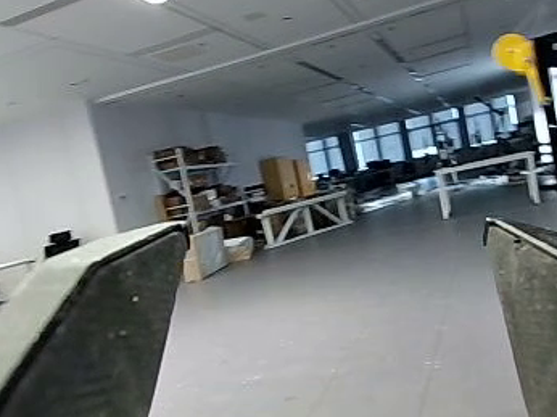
is the point at <97, 266> further away than 4in from cam
a) Yes
b) No
b)
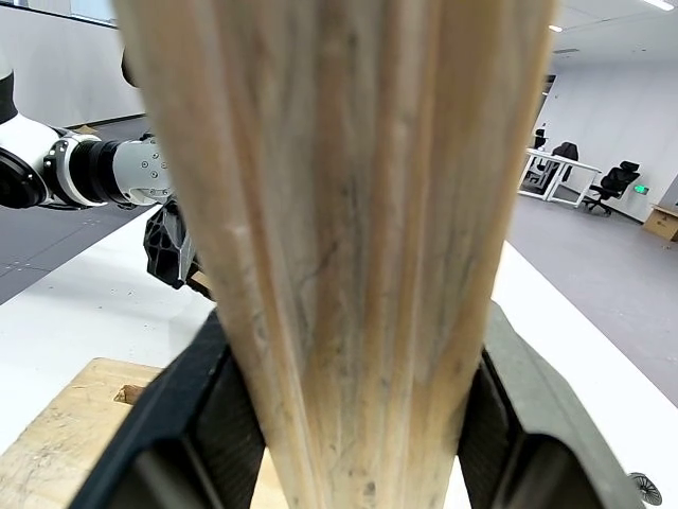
is the point at <138, 366> further away than 4in from cam
a) No
b) Yes
b)
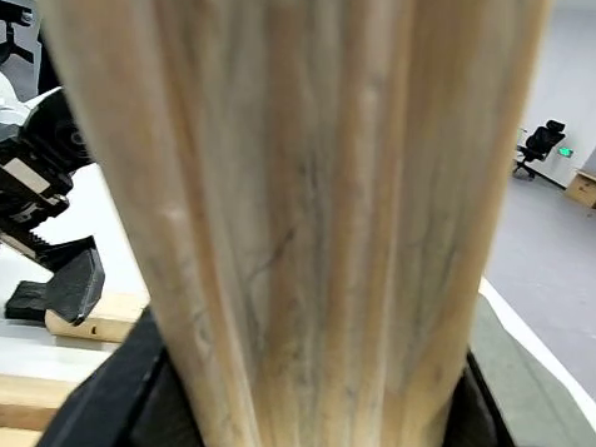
is the point at <43, 193> further away than 22in from cam
a) Yes
b) No
b)
